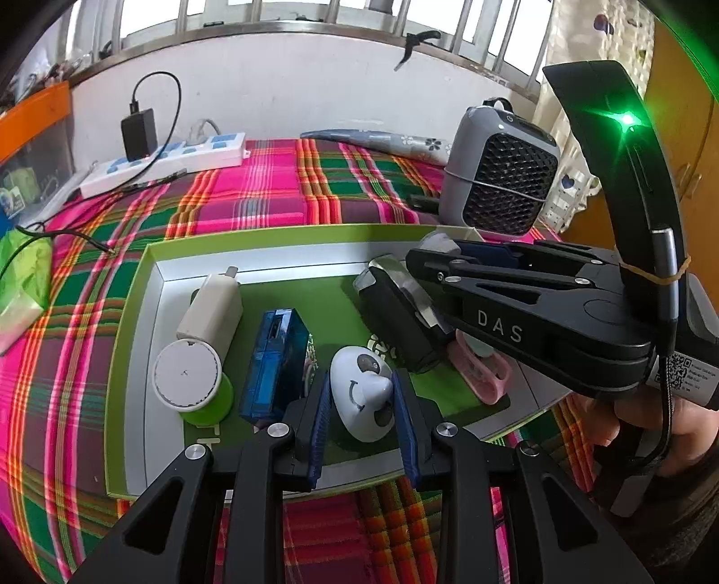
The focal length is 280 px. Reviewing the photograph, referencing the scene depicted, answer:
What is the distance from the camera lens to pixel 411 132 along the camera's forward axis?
0.52 m

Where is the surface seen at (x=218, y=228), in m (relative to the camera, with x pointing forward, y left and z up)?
(0.204, 0.118, 0.064)

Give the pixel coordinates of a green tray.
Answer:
(148, 256)

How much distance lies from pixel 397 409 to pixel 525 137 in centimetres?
23.6

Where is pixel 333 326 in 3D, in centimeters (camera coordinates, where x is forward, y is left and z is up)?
(16.4, 1.5, -1.3)

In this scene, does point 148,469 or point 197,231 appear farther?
point 197,231

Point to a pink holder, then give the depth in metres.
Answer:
(481, 377), 0.143 metres

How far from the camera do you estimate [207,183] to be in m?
0.26

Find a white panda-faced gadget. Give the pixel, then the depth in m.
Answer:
[361,397], 0.111 m

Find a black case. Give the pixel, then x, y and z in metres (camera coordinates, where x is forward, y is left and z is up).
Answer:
[395, 315], at (0.149, -0.020, -0.005)

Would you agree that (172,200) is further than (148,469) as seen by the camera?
Yes

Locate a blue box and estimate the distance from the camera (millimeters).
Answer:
(274,359), 106 millimeters

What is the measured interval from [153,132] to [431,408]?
43.5 cm

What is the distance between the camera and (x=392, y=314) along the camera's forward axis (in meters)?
0.15

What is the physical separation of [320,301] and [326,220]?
0.302ft

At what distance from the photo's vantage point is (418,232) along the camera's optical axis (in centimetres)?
19.3

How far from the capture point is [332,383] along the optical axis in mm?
115

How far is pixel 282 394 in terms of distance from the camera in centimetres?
10.2

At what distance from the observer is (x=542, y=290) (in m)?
0.08

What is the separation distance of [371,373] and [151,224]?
0.24 meters

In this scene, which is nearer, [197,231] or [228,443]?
[228,443]

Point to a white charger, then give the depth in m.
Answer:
(211, 305), 0.120 m

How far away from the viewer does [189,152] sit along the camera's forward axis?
0.26m
